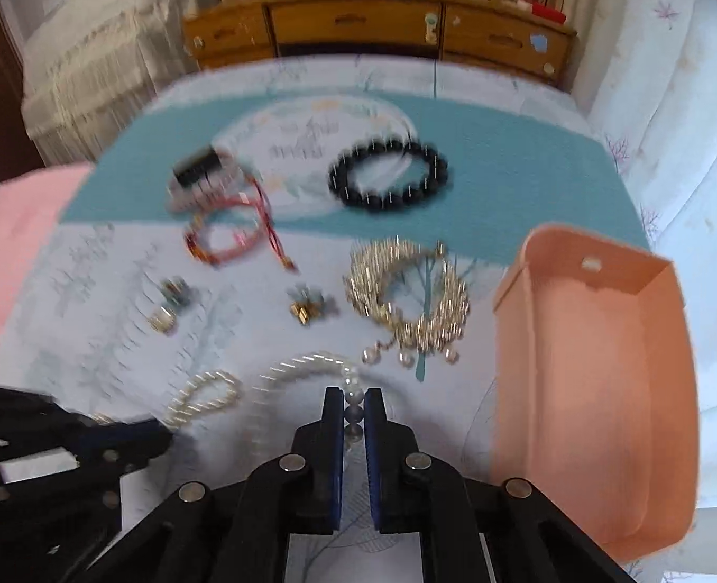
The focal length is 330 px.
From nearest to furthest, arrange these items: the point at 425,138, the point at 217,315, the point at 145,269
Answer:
the point at 217,315, the point at 145,269, the point at 425,138

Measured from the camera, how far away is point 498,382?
15.9cm

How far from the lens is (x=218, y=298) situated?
0.20m

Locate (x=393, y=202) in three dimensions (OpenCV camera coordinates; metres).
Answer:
(0.025, -0.062, 0.220)

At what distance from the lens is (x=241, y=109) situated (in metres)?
0.33

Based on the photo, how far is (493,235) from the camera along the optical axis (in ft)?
0.70

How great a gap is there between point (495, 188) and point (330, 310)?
0.549 ft

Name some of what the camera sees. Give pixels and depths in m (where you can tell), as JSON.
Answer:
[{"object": "peach box", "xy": [596, 381], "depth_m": 0.155}, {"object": "wooden dresser", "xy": [363, 26]}, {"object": "black bead bracelet", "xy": [389, 177]}]

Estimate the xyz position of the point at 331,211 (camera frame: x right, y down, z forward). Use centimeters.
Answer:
(-1.9, -5.8, 23.0)

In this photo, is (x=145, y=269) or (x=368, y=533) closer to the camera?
(x=368, y=533)

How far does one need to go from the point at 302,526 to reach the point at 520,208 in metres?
0.25

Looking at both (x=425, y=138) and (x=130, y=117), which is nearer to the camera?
(x=425, y=138)

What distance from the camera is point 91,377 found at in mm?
174

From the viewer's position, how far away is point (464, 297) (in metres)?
0.19

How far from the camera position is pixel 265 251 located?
215 mm

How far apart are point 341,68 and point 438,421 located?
44.5cm

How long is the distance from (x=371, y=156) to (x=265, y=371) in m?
0.19

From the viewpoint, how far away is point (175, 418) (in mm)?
160
